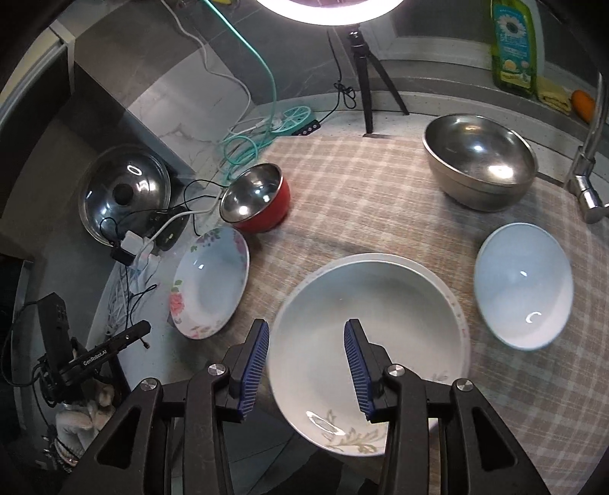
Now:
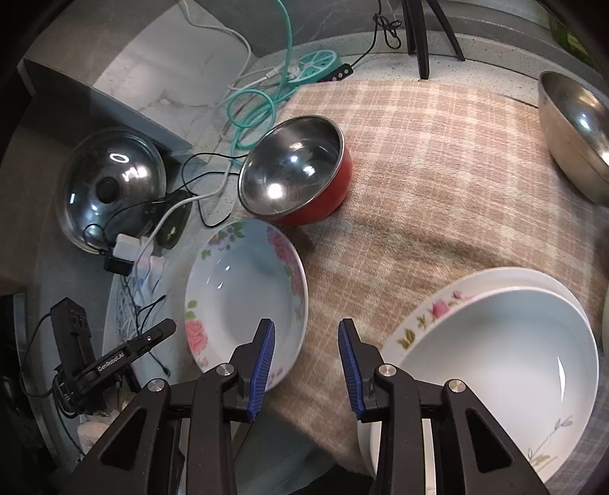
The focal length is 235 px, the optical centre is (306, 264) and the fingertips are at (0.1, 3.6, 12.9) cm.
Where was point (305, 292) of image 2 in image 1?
[246, 271]
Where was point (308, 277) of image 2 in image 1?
[254, 264]
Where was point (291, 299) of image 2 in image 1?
[241, 277]
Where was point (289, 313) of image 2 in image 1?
[239, 287]
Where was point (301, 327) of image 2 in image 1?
[240, 293]
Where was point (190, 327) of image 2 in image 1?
[174, 298]
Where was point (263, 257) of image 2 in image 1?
[229, 250]
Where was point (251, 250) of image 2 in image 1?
[223, 246]
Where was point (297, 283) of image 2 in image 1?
[245, 264]
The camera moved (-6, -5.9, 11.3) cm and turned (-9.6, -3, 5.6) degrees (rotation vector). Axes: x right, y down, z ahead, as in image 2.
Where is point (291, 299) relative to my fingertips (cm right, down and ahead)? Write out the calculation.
Match in image 1: (241, 277)
Lens distortion: small
With the camera's turn undone = (241, 277) rotated by (9.6, 3, -5.6) degrees = (254, 243)
Shift in y = 243 - 299 = -56 px
Pixels from centre = 243 - 264 = -21 px
Depth = (focal length · move down - pixels from centre · move ahead) / shift = (235 · (-5.9) - (-21) · 11.3) / (-56) = (-1386.5 - (-237.3)) / (-56) = -1149.2 / (-56) = 20.5 cm
Right of the camera = (x - centre x) · depth / focal length = (291 - 306) · 20.5 / 235 = -1.3 cm
Down from the camera = (y - centre y) · depth / focal length = (299 - 264) · 20.5 / 235 = 3.1 cm
From the fingertips = (right, down, depth) - fingertips = (-1.3, 3.1, 20.5) - (0.1, 3.6, 12.9) = (-1.4, -0.5, 7.6) cm
Would closing now pinch that exact spot? no
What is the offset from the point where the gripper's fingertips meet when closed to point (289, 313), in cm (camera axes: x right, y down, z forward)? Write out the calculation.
Match in image 1: (239, 287)
Lens distortion: small
With the camera's turn undone = (239, 287) rotated by (9.6, 3, -5.6) degrees = (253, 253)
Shift in y = 253 - 313 = -60 px
Pixels from centre = 253 - 264 = -11 px
Depth = (focal length · move down - pixels from centre · move ahead) / shift = (235 · (-5.9) - (-11) · 11.3) / (-60) = (-1386.5 - (-124.3)) / (-60) = -1262.2 / (-60) = 21.0 cm
Right of the camera = (x - centre x) · depth / focal length = (289 - 306) · 21.0 / 235 = -1.5 cm
Down from the camera = (y - centre y) · depth / focal length = (313 - 264) · 21.0 / 235 = 4.4 cm
From the fingertips = (right, down, depth) - fingertips = (-1.5, 4.4, 21.0) - (0.1, 3.6, 12.9) = (-1.6, 0.8, 8.1) cm
Would closing now pinch that exact spot? no
